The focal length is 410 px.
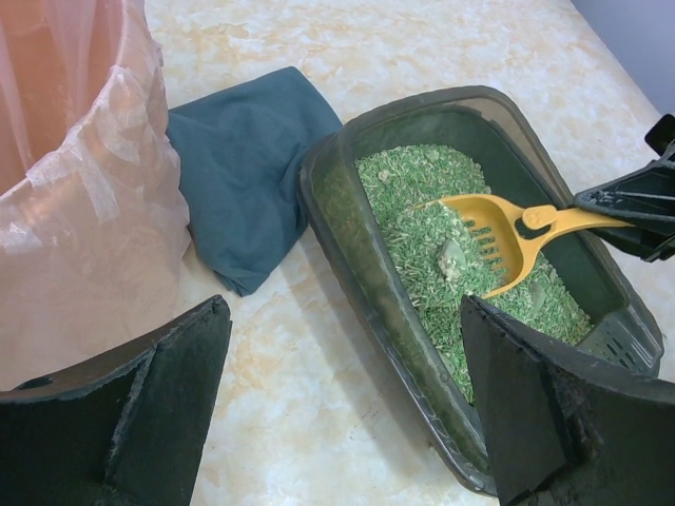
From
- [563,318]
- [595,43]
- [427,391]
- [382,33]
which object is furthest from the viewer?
[595,43]

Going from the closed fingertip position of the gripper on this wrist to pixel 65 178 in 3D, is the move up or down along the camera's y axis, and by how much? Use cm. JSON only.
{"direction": "up", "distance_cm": 4.4}

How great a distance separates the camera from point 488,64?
0.619m

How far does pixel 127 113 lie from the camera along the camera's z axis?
155 millimetres

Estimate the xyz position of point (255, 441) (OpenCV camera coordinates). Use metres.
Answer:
(-0.071, 0.152, 0.333)

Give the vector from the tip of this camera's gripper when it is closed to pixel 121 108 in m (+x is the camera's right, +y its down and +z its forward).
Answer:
(-0.084, -0.074, 0.004)

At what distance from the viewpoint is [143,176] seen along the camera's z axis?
0.177 meters

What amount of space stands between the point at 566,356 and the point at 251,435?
302 mm

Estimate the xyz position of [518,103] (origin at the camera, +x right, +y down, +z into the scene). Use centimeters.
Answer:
(25.6, -21.9, 59.6)

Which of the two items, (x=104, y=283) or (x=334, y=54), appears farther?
(x=334, y=54)

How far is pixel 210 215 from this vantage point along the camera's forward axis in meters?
0.360

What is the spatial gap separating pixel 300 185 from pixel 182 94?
20.6 centimetres

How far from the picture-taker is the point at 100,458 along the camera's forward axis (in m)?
0.072

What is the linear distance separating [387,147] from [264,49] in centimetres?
21.8

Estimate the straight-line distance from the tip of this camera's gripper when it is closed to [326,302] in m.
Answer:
0.251

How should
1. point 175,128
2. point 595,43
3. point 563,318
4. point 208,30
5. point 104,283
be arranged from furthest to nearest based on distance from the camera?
1. point 595,43
2. point 208,30
3. point 563,318
4. point 175,128
5. point 104,283

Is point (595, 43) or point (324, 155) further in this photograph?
point (595, 43)

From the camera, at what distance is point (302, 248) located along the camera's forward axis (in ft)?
1.362

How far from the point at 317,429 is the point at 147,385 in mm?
287

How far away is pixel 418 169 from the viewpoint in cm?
46.2

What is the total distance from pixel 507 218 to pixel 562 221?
43mm

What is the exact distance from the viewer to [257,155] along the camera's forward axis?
0.402 meters

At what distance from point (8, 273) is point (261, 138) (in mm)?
305

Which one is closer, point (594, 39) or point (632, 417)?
point (632, 417)

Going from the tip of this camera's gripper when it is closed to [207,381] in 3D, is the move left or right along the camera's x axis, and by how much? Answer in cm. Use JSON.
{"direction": "left", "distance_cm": 4.2}

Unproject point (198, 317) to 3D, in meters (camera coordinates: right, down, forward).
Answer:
(-0.042, 0.019, 0.120)

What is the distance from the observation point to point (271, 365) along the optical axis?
1.184 ft
